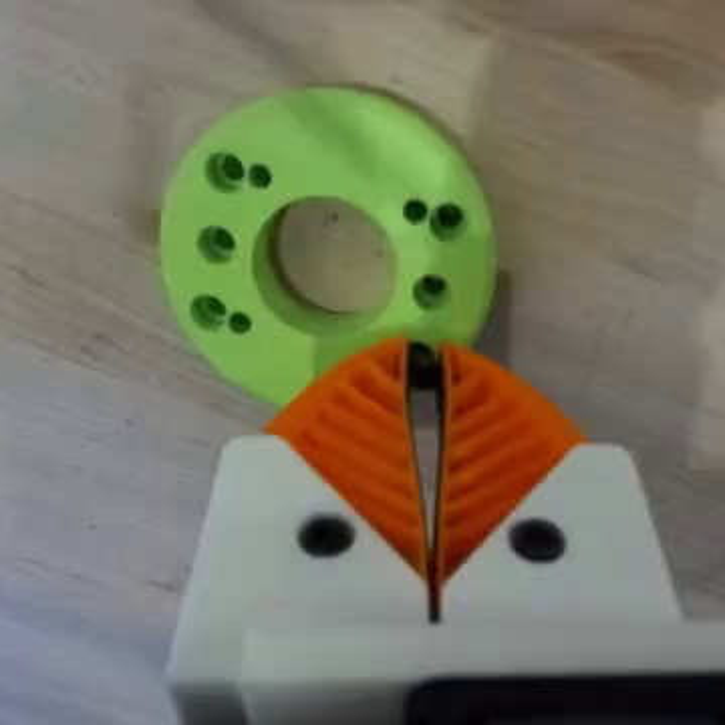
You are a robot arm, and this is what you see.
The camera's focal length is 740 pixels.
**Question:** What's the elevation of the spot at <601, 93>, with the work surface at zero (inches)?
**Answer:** 0.0 in

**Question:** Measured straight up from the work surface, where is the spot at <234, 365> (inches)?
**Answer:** 0.8 in

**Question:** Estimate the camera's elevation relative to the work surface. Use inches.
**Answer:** 8.3 in

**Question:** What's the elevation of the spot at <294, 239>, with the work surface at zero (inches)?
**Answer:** 0.0 in

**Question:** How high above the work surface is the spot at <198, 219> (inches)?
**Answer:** 0.8 in

